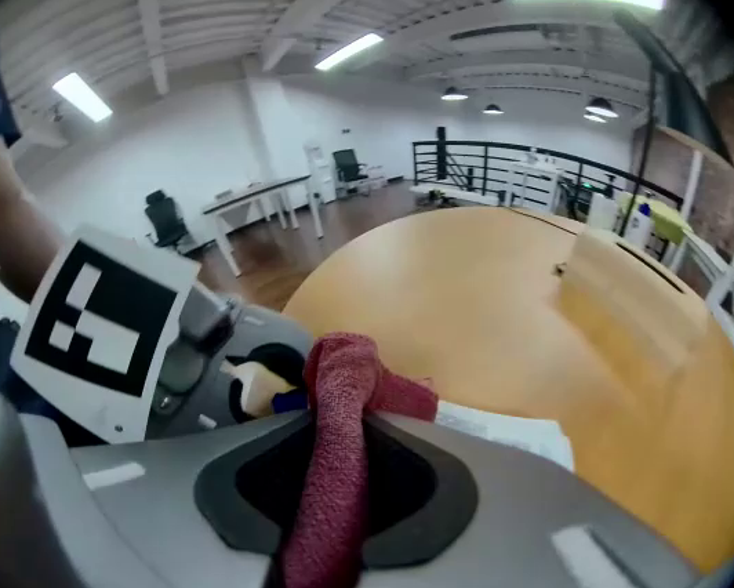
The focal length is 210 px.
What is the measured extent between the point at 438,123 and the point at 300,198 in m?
4.103

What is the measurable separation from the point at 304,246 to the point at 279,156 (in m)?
2.101

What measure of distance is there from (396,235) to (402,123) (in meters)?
5.266

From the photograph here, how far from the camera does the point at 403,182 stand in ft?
14.908

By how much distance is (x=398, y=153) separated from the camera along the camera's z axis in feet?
14.370

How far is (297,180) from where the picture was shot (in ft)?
6.532

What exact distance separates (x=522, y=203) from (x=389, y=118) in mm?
3310

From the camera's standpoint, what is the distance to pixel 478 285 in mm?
301

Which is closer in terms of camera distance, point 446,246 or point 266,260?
point 446,246

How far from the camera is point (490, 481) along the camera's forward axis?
0.042 m

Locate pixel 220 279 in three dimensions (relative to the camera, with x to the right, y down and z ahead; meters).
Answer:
(-1.655, -0.186, 2.032)

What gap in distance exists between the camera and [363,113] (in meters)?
3.574

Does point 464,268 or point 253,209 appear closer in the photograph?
point 464,268

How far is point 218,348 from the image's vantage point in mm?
100

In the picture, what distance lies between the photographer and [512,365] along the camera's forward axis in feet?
0.626

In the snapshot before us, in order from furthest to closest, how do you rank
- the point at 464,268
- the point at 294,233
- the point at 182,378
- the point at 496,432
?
the point at 294,233 → the point at 464,268 → the point at 496,432 → the point at 182,378

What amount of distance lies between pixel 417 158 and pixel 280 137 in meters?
2.538

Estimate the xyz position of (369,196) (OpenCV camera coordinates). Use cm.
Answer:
(6.4, -186.9, 385.5)

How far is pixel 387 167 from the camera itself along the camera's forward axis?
439.4 cm

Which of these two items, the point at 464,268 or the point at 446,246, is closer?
the point at 464,268

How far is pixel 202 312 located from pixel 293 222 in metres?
3.216

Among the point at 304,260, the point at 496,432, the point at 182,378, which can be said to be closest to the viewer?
the point at 182,378

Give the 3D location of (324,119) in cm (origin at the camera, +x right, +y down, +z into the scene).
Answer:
(-69.3, -326.6, 323.3)
